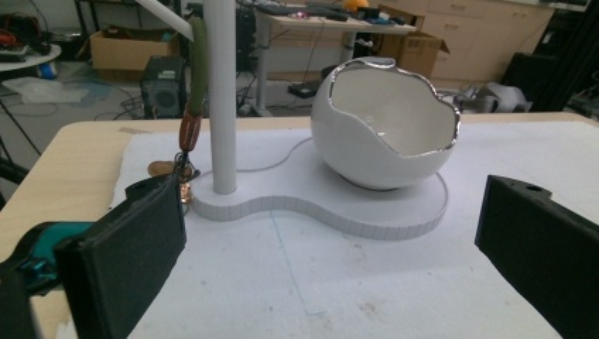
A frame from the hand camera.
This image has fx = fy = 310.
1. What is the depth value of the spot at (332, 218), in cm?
26.2
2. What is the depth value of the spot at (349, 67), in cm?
28.6
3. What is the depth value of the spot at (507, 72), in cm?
274.7
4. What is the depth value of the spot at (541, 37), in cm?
286.5
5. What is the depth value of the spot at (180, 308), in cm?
18.9
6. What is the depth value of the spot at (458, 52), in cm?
273.8
